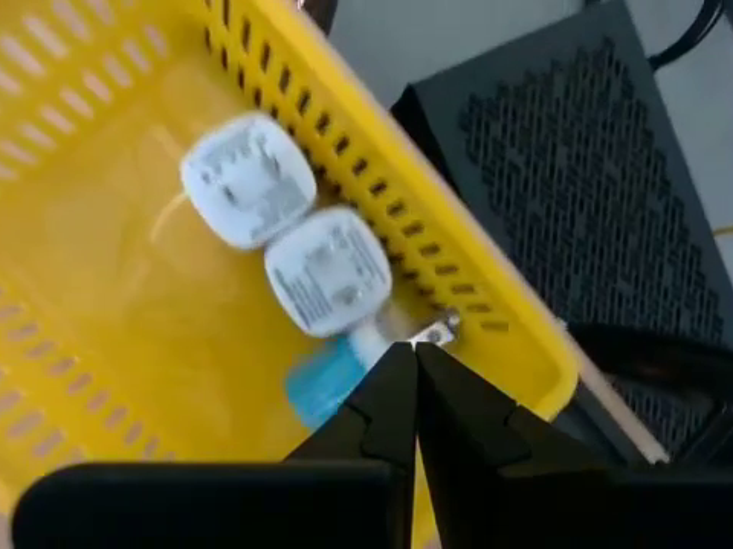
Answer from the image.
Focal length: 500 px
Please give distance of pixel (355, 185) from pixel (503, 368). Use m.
0.065 m
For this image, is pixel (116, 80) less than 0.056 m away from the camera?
No
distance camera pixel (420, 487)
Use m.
0.127 m
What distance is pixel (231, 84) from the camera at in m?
0.154 m
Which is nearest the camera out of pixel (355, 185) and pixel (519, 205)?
Pixel (355, 185)
